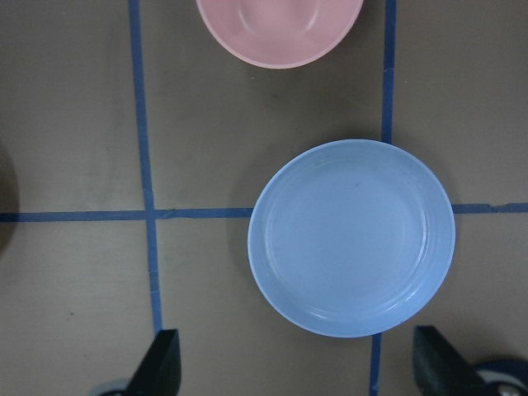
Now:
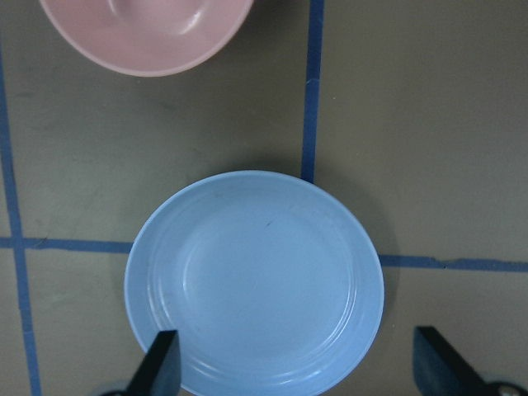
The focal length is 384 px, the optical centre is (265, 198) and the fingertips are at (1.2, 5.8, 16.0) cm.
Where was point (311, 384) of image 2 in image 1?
[393, 315]
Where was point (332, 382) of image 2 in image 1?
[410, 313]
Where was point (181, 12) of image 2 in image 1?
[293, 24]
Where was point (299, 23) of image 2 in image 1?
[378, 26]
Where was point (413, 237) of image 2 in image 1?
[472, 188]
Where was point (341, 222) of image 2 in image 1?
[416, 178]
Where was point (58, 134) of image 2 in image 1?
[187, 123]
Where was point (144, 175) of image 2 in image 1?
[256, 152]
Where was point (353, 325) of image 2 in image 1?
[427, 263]
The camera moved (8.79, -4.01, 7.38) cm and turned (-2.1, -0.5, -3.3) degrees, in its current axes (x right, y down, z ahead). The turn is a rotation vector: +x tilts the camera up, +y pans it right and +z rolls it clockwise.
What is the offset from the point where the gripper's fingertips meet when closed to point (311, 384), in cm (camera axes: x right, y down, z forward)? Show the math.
Same point in image 1: (393, 315)
Lens distortion: small
Without the rotation = (393, 315) rotated by (2.1, 0.5, 3.3) degrees = (389, 307)
Disparity in x = 389 - 311 = 78 px
Pixels from centre = 389 - 265 = 124 px
Depth = (focal length * move right - pixels from centre * move ahead) / disparity = (384 * 8.79 - 124 * 7.38) / 78 = (3375.36 - 915.12) / 78 = 2460.24 / 78 = 31.5 cm
Right of the camera = (x - centre x) * depth / focal length = (311 - 265) * 31.5 / 384 = 3.8 cm
Down from the camera = (y - centre y) * depth / focal length = (384 - 198) * 31.5 / 384 = 15.3 cm
Offset = (right, down, depth) - fingertips = (3.8, 15.3, 31.5) - (1.2, 5.8, 16.0) = (2.6, 9.5, 15.5) cm
Would the fingertips close on that exact spot? no
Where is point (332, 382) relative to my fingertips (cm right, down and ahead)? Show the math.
Same point in image 1: (410, 313)
Lens distortion: small
Without the rotation = (410, 313) rotated by (2.1, 0.5, 3.3) degrees = (406, 306)
Disparity in y = 306 - 382 = -76 px
Pixels from centre = 306 - 198 = 108 px
Depth = (focal length * move down - pixels from centre * move ahead) / disparity = (384 * (-4.01) - 108 * 7.38) / (-76) = (-1539.84 - 797.04) / (-76) = -2336.88 / (-76) = 30.7 cm
Right of the camera = (x - centre x) * depth / focal length = (332 - 265) * 30.7 / 384 = 5.4 cm
Down from the camera = (y - centre y) * depth / focal length = (382 - 198) * 30.7 / 384 = 14.7 cm
Offset = (right, down, depth) - fingertips = (5.4, 14.7, 30.7) - (1.2, 5.8, 16.0) = (4.2, 8.9, 14.7) cm
Would the fingertips close on that exact spot? no
